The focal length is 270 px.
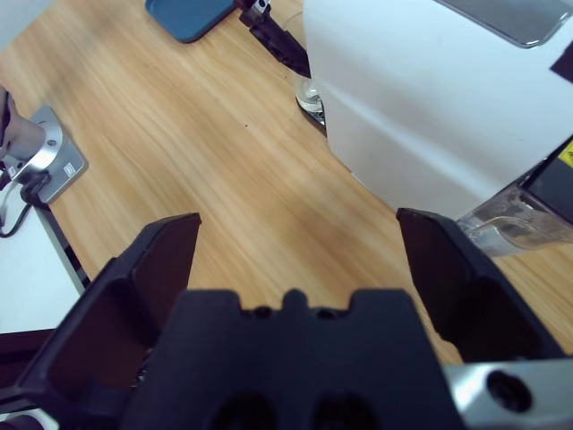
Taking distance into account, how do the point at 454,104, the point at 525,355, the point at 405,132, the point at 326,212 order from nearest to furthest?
the point at 525,355, the point at 454,104, the point at 405,132, the point at 326,212

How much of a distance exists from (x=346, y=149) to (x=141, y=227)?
0.32m

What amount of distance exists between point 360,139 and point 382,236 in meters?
0.13

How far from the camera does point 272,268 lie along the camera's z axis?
349 mm

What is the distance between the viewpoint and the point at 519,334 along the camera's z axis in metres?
0.06

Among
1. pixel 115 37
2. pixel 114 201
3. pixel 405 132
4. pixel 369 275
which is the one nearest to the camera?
pixel 405 132

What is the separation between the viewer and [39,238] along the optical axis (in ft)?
1.42

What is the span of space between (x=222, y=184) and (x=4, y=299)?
41.6 cm

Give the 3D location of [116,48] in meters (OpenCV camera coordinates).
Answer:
(-0.335, -0.339, 0.494)

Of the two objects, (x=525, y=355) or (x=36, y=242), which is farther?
(x=36, y=242)

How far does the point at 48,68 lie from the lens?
52.1 centimetres

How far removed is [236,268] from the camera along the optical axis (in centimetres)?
35.7

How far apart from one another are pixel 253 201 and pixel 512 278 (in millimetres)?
327

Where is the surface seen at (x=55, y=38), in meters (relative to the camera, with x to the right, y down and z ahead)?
(-0.507, -0.403, 0.540)

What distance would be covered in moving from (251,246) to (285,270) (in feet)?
0.19

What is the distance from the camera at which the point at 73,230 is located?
0.42m

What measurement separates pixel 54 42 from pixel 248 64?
467 mm

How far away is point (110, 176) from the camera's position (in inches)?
16.88

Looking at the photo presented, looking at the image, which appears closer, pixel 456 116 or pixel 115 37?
pixel 456 116

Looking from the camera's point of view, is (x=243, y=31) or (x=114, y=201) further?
(x=243, y=31)

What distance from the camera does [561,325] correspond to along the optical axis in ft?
0.91

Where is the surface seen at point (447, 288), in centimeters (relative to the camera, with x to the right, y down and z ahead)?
(5.0, 2.0, 8.6)

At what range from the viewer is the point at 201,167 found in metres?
0.40
